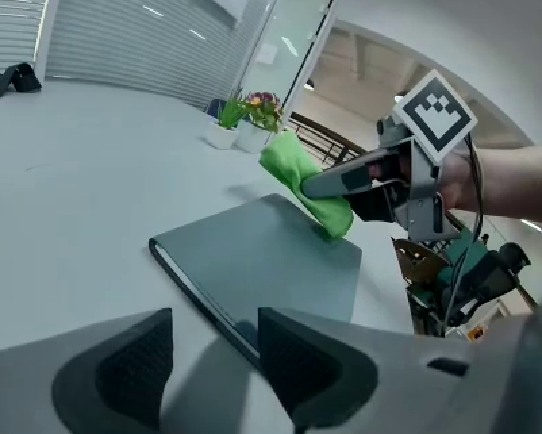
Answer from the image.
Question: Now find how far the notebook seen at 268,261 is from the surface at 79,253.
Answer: 14 centimeters

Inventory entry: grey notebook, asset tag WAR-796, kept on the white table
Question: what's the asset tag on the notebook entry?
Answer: The notebook's asset tag is WAR-796.

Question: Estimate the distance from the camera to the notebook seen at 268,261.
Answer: 17 centimeters

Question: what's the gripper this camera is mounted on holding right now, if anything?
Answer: Nothing, its jaws are open and empty.

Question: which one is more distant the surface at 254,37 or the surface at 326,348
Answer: the surface at 254,37

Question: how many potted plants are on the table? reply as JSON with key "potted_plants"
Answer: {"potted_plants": 2}

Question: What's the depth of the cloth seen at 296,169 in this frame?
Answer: 24 centimeters

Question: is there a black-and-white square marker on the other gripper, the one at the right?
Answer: Yes, a black-and-white square marker is attached to it.

